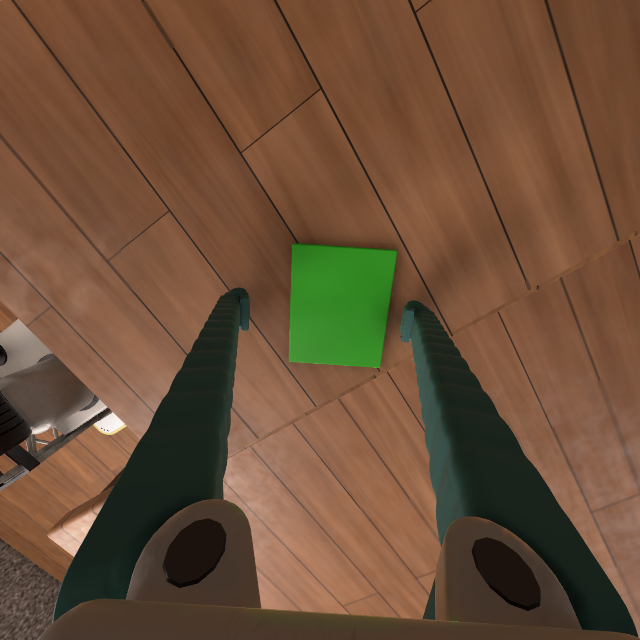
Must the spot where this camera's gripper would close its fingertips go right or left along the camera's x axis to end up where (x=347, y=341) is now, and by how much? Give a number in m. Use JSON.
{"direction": "right", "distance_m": 0.030}

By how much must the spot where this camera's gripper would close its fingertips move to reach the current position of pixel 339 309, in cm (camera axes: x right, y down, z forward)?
(1.8, -0.3, 0.5)

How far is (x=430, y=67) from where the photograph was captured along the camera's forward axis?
0.244 m

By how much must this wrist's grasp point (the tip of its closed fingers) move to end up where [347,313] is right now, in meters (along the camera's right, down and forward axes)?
(0.029, 0.002, 0.006)

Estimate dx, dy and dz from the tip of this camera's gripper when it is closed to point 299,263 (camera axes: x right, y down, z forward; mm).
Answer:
(-33, -60, -10)

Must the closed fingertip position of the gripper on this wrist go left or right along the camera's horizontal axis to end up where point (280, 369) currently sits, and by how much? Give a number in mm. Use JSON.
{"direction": "left", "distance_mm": 65}

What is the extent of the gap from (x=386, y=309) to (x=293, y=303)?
12.2cm

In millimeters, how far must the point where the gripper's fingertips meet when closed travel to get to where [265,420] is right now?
201

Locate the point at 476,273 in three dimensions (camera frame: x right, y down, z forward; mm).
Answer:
(200, -59, 300)

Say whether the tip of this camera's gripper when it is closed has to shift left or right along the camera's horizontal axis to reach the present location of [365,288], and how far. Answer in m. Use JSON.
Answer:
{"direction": "right", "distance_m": 0.051}

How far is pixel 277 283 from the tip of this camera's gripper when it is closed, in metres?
0.074

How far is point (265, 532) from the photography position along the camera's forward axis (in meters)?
0.571

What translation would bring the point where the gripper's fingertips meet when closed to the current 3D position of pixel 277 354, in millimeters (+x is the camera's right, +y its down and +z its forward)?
(-68, 60, 32)

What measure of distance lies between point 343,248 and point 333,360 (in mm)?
150

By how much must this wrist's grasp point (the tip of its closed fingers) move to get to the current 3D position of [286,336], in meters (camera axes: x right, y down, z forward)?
(-0.054, 0.033, 0.025)

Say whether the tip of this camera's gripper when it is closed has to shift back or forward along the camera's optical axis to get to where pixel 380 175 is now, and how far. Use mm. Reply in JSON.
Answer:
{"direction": "back", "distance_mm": 31}

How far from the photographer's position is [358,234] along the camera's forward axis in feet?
0.950

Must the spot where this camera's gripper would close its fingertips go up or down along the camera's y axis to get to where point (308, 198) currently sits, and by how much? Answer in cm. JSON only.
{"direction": "up", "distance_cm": 13.4}

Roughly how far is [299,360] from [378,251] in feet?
0.581

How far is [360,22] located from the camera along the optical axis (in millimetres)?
236
